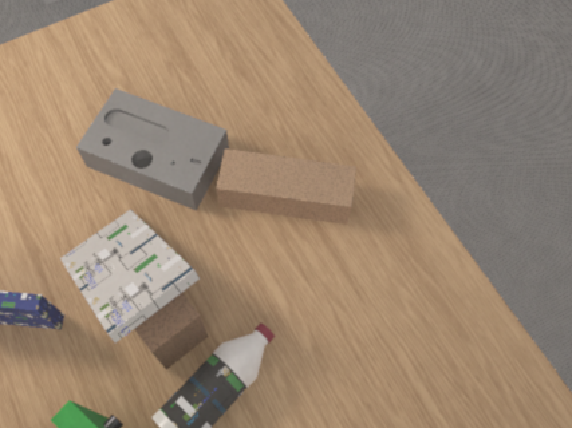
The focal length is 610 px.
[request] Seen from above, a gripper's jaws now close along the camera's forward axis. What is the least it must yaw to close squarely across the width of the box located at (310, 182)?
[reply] About 8°
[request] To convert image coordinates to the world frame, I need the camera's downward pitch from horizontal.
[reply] About 66°
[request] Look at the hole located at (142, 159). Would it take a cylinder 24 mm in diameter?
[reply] Yes
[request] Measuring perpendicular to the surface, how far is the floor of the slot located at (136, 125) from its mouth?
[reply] About 9 mm
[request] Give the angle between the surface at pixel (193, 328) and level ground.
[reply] About 89°
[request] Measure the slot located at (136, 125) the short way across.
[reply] About 36 mm
